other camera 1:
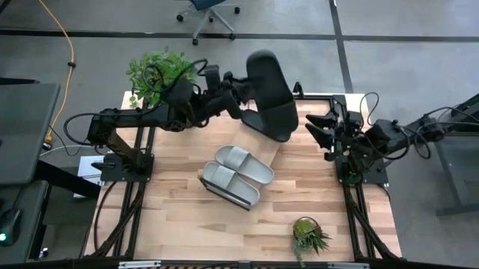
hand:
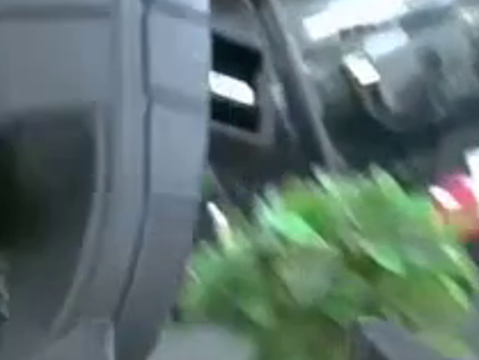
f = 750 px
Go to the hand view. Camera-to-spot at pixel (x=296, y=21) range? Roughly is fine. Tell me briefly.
Estimated at 4.1 meters.
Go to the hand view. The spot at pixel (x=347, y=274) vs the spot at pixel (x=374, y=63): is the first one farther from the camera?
no
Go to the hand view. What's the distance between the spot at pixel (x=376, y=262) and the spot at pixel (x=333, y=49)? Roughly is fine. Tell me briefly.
3.8 meters
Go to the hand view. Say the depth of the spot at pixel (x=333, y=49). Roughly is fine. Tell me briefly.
I'd say 4.2 meters.
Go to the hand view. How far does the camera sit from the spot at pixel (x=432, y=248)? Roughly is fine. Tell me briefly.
About 0.5 meters.
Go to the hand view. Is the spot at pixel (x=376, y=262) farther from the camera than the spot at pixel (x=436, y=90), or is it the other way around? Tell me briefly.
The more distant is the spot at pixel (x=436, y=90).
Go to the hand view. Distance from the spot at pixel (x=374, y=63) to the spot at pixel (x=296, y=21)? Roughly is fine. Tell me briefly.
I'd say 0.5 meters.
